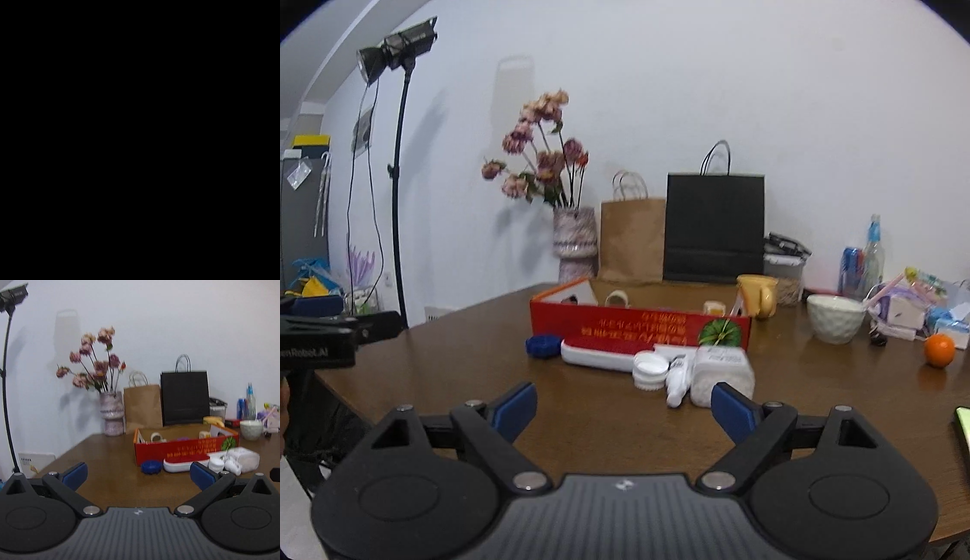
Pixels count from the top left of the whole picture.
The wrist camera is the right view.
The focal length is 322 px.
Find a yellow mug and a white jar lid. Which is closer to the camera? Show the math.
Yellow mug: at (756, 296), depth ≈ 63.1 cm
White jar lid: at (650, 370), depth ≈ 35.6 cm
Comparison: 35.6 < 63.1
Closer: white jar lid
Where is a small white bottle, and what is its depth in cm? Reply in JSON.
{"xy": [677, 380], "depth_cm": 32.9}
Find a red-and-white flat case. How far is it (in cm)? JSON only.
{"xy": [604, 353], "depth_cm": 40.5}
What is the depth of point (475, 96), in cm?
101.6
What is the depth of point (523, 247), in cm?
109.8
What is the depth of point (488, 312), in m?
0.69
